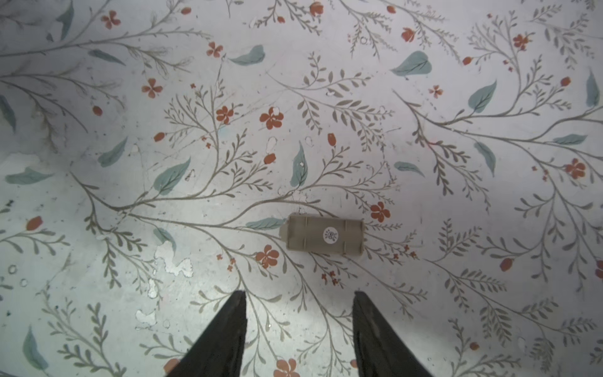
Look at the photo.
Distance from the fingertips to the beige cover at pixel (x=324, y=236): 63 mm.
